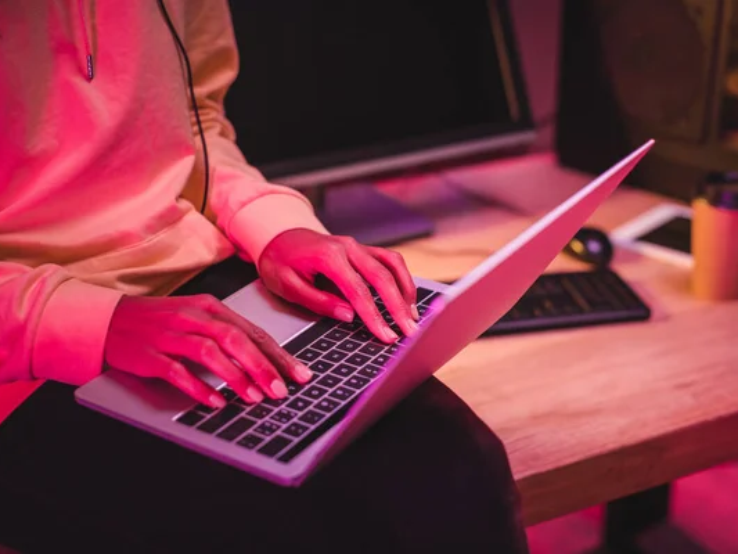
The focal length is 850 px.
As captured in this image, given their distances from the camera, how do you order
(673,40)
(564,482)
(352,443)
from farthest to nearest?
(673,40), (564,482), (352,443)

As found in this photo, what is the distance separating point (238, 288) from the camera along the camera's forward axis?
2.74 feet

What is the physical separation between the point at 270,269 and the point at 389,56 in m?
0.49

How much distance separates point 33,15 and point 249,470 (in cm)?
45

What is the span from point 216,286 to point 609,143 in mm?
798

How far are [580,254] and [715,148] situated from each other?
32cm

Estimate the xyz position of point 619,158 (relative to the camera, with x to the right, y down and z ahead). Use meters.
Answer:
(0.40, -0.19, 1.37)

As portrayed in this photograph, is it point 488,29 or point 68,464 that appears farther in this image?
point 488,29

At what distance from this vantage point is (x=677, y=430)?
2.46 feet

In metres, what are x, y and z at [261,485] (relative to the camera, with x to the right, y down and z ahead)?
(-0.07, 0.14, 0.55)

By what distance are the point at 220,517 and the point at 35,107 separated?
0.42m

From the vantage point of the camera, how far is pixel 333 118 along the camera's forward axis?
3.81 feet

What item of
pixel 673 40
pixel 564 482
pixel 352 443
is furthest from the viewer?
pixel 673 40

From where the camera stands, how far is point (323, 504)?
542 millimetres

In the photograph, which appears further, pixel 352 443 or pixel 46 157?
pixel 46 157

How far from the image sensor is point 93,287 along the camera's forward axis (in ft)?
2.24

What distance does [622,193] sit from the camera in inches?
52.2

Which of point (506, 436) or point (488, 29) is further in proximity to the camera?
point (488, 29)

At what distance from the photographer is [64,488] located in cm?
58

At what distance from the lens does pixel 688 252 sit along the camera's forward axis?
109 cm

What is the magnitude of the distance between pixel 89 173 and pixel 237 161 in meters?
0.20

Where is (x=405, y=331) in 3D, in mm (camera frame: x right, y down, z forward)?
(31, 47, 727)

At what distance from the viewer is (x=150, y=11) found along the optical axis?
0.82 m
